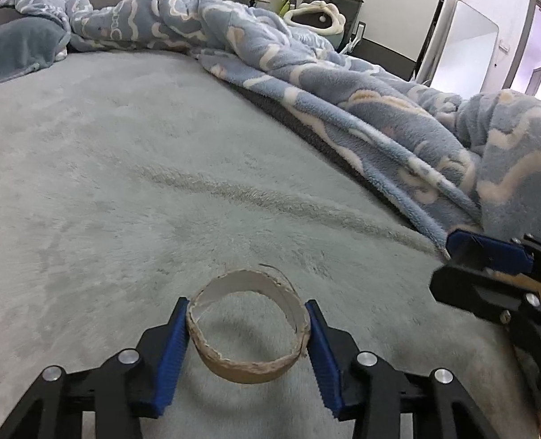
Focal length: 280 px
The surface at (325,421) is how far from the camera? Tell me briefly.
The camera is 10.9 centimetres from the surface at (325,421).
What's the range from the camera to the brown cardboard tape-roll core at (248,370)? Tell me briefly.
Depth: 9.1 centimetres.
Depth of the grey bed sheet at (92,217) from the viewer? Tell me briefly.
The grey bed sheet at (92,217) sits about 16.5 centimetres away.
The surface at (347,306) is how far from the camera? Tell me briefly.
Estimated at 16.8 centimetres.
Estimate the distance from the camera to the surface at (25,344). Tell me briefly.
Depth: 8.9 centimetres.
